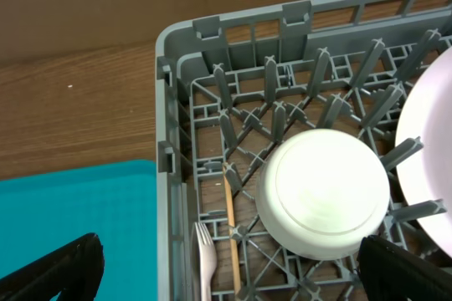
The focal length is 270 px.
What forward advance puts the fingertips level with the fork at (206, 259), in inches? 4.8 in
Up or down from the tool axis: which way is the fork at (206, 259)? down
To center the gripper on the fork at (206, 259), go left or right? left
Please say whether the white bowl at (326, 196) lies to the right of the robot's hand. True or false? true
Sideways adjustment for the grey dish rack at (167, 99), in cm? 6.4 cm left
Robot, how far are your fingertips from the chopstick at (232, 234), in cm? 18.7 cm
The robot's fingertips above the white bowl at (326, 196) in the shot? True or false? false
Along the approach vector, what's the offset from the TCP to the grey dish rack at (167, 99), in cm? 19.2 cm
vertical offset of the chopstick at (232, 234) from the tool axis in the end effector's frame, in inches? 4.8 in down
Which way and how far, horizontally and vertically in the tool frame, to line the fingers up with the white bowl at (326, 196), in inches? 2.9 in right / 2.0 in down
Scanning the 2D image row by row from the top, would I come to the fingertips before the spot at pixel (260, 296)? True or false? true
